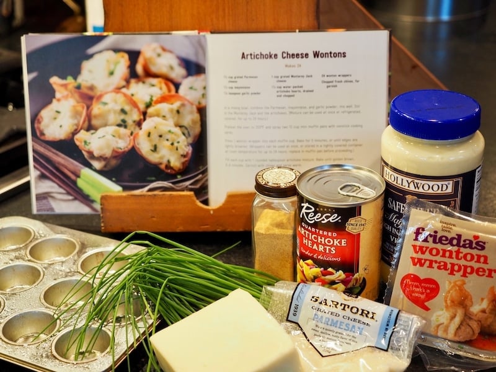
Need depth of the food photograph in cookbook near (114, 116) from the camera.
[1] 6.957 m
[2] 2.071 m
[3] 1.130 m
[4] 3.796 m
3

Need depth of the recipe page near (293, 103) from the camera.
[1] 1.109 m
[2] 0.646 m
1

Need depth of the cookbook near (195, 109) from the camera.
[1] 2.113 m
[2] 1.129 m
[3] 0.322 m
[4] 0.603 m
2

Need depth of the point at (136, 221) from the camera.
[1] 1.640 m
[2] 1.135 m
[3] 0.785 m
2

Need depth of the point at (392, 172) from the camera.
[1] 4.261 m
[2] 8.807 m
[3] 2.062 m
[4] 0.998 m
4

Need depth of the blue jar lid from the camera.
[1] 2.082 m
[2] 0.973 m
2

